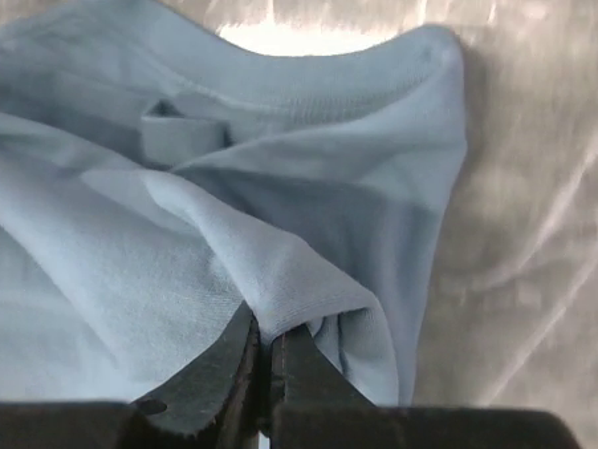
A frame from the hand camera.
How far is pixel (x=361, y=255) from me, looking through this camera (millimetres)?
around 205 mm

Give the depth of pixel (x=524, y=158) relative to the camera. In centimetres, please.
around 19.3 cm

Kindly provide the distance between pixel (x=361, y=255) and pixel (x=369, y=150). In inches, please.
around 1.6 in

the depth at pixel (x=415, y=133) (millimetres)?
around 194 mm

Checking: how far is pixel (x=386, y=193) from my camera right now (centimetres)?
around 20.2 cm

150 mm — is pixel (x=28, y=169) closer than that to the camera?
no

